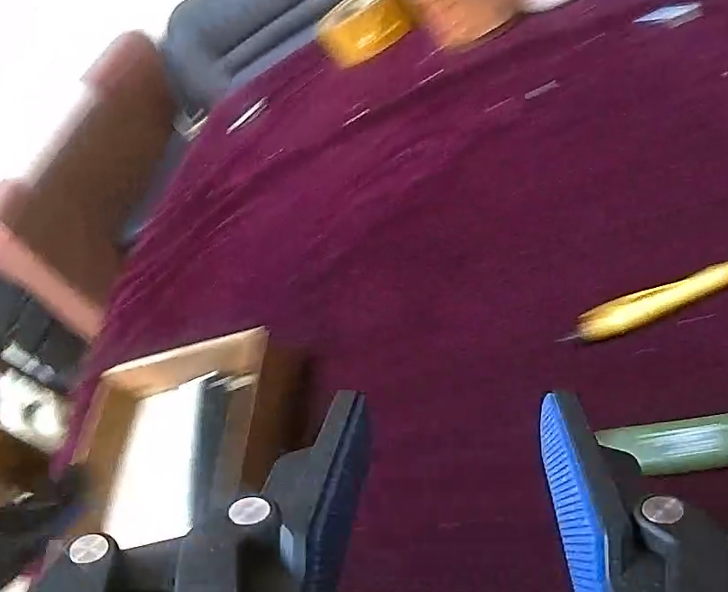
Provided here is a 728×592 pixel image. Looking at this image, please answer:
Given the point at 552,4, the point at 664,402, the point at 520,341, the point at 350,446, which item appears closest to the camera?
the point at 350,446

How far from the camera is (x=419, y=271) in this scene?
32.5 centimetres

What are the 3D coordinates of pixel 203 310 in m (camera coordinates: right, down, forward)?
(-0.138, 0.014, 0.463)

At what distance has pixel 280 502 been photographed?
0.088m

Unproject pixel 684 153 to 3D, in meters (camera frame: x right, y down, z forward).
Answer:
(0.165, -0.074, 0.248)

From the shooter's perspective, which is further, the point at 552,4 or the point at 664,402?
the point at 552,4

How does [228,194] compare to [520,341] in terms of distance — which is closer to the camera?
[520,341]

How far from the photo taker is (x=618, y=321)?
0.722 feet

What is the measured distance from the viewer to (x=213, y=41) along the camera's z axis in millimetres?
1536

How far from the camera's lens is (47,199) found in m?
1.324

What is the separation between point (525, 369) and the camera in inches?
9.66

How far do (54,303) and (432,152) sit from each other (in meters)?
1.389

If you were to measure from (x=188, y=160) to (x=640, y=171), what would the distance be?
2.027 ft

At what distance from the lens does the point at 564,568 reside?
0.606 ft

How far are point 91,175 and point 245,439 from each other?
1.445 m

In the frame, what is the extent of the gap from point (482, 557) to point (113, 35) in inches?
84.59

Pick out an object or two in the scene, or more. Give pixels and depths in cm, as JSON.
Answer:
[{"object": "green stick", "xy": [699, 441], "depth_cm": 16.6}, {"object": "tray", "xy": [158, 383], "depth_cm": 41.1}, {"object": "yellow pen", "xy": [672, 292], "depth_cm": 20.8}, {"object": "maroon desk", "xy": [483, 211], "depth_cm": 31.9}]

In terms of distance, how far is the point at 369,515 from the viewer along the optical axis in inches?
10.01
